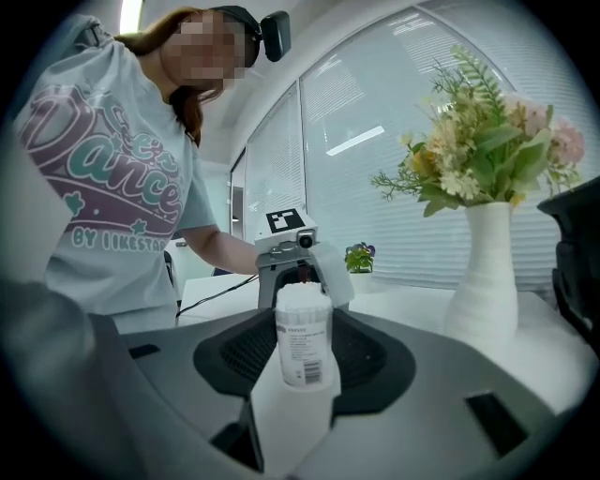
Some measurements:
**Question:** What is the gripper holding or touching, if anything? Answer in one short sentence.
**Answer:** It is holding a small clear and white container with a printed label.

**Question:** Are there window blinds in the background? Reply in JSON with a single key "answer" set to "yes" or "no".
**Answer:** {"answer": "yes"}

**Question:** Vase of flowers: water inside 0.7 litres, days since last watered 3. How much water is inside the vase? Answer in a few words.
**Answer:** 0.7 litres

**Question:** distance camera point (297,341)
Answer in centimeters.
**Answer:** approximately 8.3 cm

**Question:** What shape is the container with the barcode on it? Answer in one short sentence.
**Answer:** It is a cylinder.

